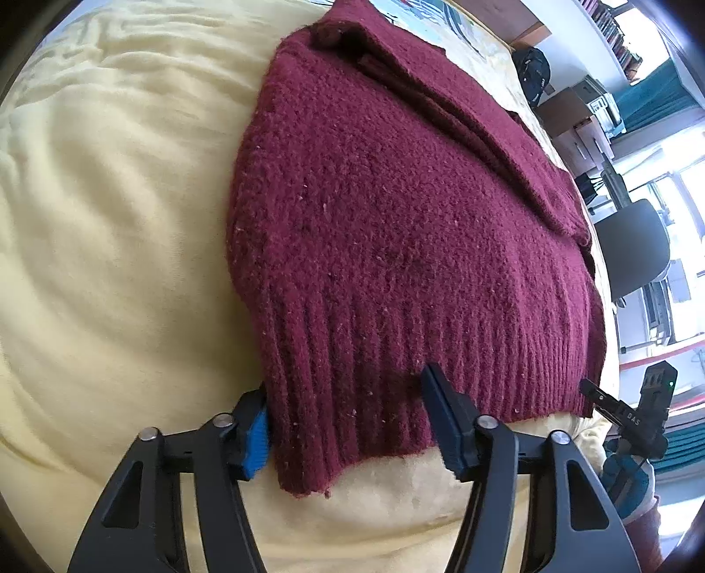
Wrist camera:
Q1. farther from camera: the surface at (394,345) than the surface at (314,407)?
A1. yep

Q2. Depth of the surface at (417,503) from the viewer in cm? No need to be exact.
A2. 12

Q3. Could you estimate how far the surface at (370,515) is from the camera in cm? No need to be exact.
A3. 10

